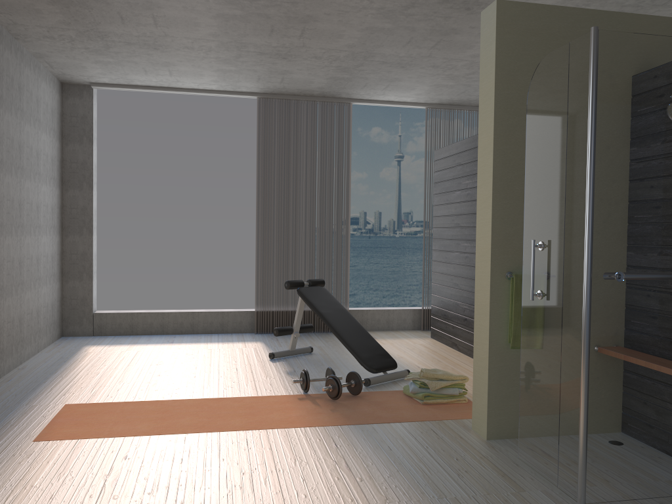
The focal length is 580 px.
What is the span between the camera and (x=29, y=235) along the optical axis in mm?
5278

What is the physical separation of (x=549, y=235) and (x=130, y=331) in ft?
16.8

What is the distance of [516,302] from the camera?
330cm

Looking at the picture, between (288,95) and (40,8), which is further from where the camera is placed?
(288,95)

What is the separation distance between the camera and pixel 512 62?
331 centimetres

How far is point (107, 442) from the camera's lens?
127 inches

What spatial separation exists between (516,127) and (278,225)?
3.87 metres

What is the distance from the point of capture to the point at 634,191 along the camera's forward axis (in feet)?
8.31

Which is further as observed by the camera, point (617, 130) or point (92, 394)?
point (92, 394)

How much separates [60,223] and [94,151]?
871 millimetres

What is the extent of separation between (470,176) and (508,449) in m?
3.07

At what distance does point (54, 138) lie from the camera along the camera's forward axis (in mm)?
6056

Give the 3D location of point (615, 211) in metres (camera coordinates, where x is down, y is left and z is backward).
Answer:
(-0.17, -1.21, -2.52)

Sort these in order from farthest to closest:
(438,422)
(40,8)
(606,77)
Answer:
(40,8)
(438,422)
(606,77)

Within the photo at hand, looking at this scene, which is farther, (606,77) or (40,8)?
(40,8)

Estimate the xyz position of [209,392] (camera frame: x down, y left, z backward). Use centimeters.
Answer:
(103, 94, -429)

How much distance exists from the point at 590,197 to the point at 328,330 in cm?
475

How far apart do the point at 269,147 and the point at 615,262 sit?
4.82 meters

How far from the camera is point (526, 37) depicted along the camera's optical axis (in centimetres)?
332

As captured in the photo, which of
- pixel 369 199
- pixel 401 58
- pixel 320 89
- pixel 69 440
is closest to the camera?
pixel 69 440

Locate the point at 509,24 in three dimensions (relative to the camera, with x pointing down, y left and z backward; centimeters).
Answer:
(-129, -98, -330)

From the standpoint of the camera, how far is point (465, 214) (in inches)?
228

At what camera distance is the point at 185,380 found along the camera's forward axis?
181 inches
